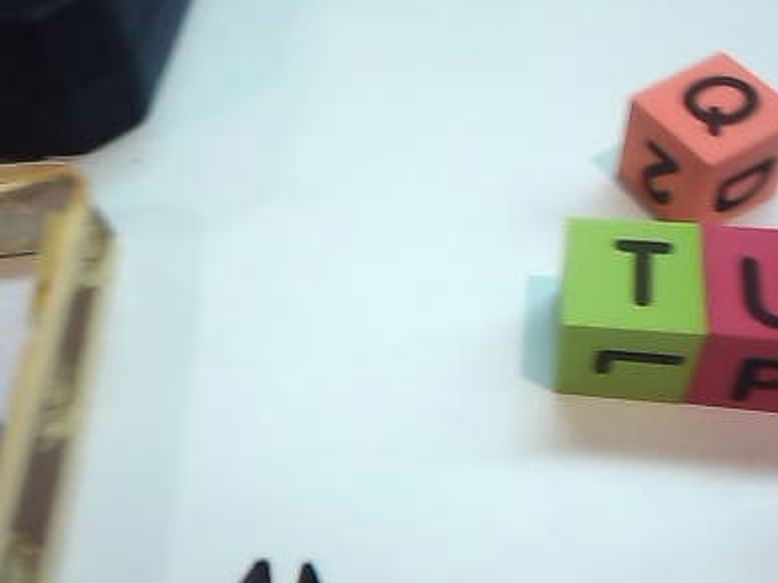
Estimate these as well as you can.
**Question:** Could you tell me the width of the lime green block @ 630,317?
a) 5 cm b) 11 cm c) 24 cm
**Answer:** a)

**Question:** From where this photo was taken, how far away is the lime green block @ 630,317?
a) 15 cm b) 32 cm c) 68 cm
**Answer:** b)

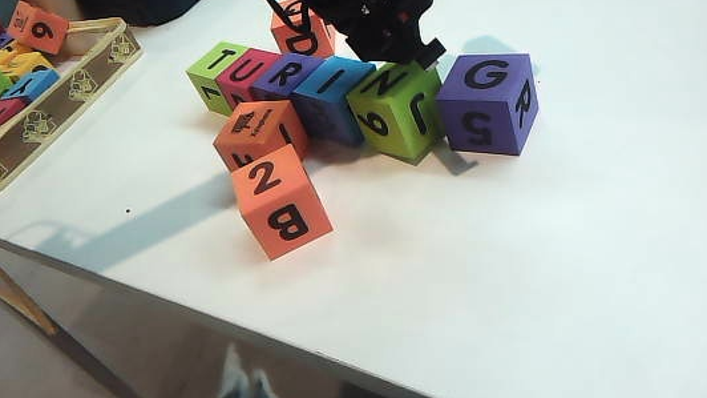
**Question:** Could you tell me the width of the purple block @ 487,101?
a) 7 cm b) 4 cm
**Answer:** a)

**Question:** From where this photo was taken, how far away is the purple block @ 487,101?
a) 27 cm b) 57 cm c) 39 cm
**Answer:** c)

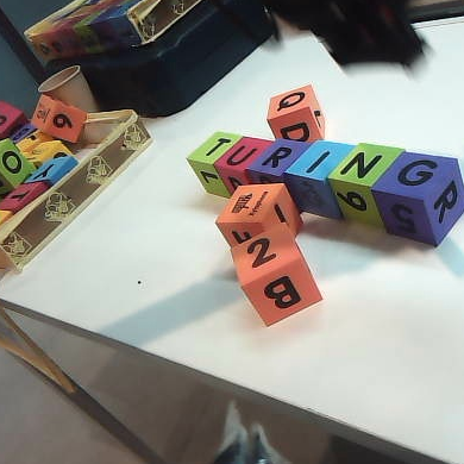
**Question:** From where this photo was taken, how far away is the lime green block @ 355,176?
a) 45 cm b) 113 cm c) 71 cm
**Answer:** a)

